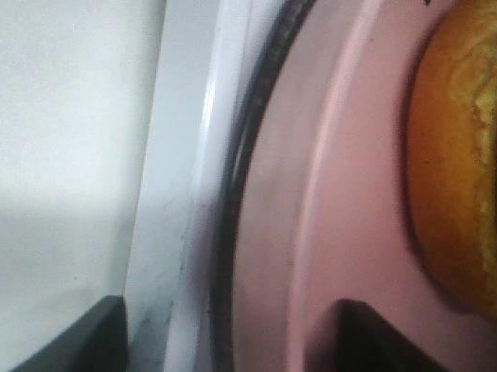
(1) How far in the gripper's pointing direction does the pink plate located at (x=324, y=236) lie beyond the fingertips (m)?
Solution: 0.006m forward.
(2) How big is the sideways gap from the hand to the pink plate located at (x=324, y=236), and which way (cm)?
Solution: Roughly 2.1cm to the right for the pink plate located at (x=324, y=236).
